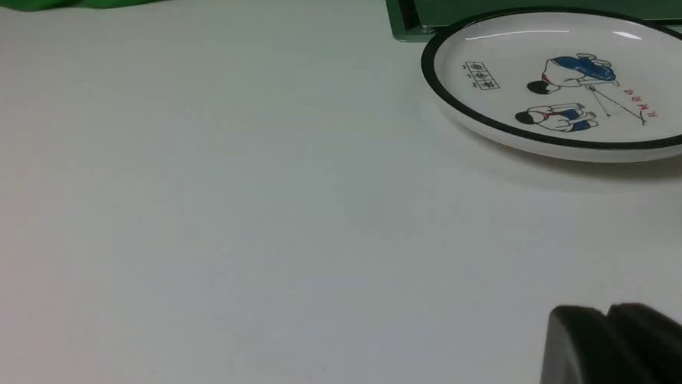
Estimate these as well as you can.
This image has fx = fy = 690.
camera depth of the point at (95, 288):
31.0 cm.
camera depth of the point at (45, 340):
28.6 cm.
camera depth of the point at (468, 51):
47.5 cm.
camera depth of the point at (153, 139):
40.9 cm.
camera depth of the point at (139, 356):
27.9 cm.
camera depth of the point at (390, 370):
27.2 cm.
